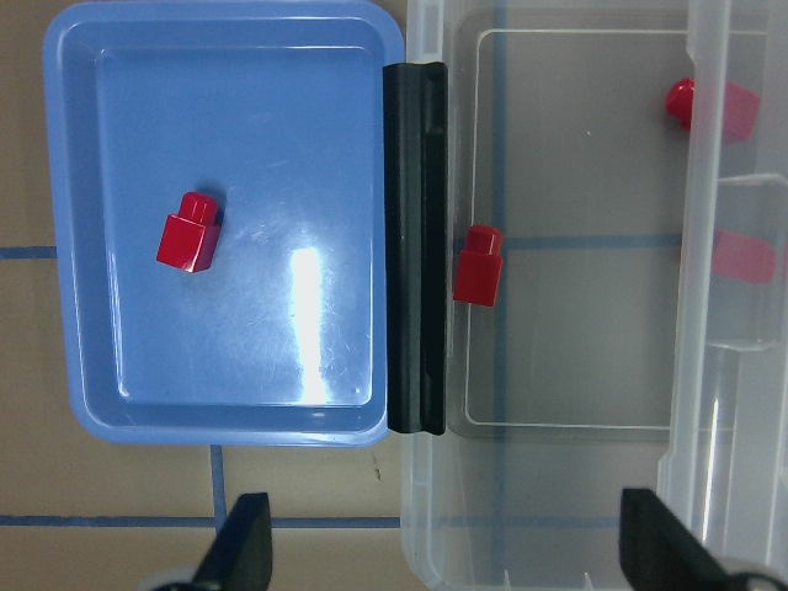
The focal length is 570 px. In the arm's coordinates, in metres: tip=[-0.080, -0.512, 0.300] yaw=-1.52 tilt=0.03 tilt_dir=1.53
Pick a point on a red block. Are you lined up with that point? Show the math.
Red block: pixel (190, 237)
Spot straight below the gripper: (431, 387)
Error right in the image ≈ -0.173 m
Error up in the image ≈ 0.077 m
Image right, in the arm's axes = (cos(yaw), sin(yaw)) = (cos(-1.52), sin(-1.52)) = (0.051, -0.999)
Image up, in the arm's axes = (-sin(yaw), cos(yaw)) = (0.999, 0.051)
Move = error right · image right + error up · image up = -0.173 · (0.051, -0.999) + 0.077 · (0.999, 0.051) = (0.068, 0.177) m
Goal = tip + move = (-0.080, -0.512) + (0.068, 0.177) = (-0.012, -0.335) m
Distance to move = √(0.068² + 0.177²) = 0.190 m
Lined up (within 0.02 m)? 0.190 ≥ 0.02, so no
